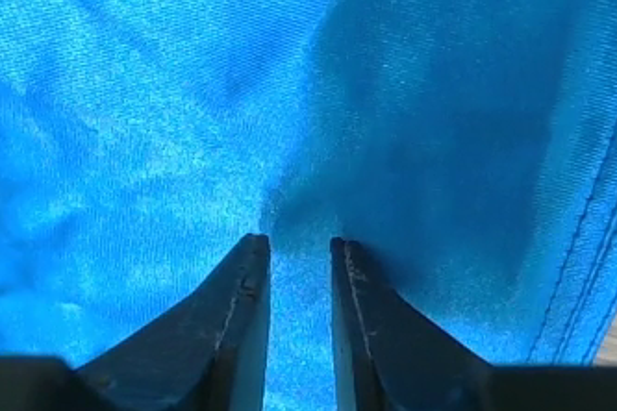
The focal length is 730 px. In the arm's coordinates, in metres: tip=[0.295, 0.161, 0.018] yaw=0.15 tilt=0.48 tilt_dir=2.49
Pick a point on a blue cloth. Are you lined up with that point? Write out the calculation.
Blue cloth: at (299, 254)
Spot straight below the gripper: (304, 243)
Offset right in the picture ≈ -0.001 m
Offset up in the picture ≈ -0.003 m
Picture right, in the arm's axes = (cos(yaw), sin(yaw)) = (cos(0.15), sin(0.15)) = (0.989, 0.149)
Picture up, in the arm's axes = (-sin(yaw), cos(yaw)) = (-0.149, 0.989)
Move = offset right × picture right + offset up × picture up = -0.001 × (0.989, 0.149) + (-0.003) × (-0.149, 0.989) = (-0.001, -0.003) m
Target = tip + move = (0.295, 0.161) + (-0.001, -0.003) = (0.294, 0.158) m
Distance to move = √((-0.001)² + (-0.003)²) = 0.003 m
Lined up (within 0.02 m)? 0.003 < 0.02, so yes
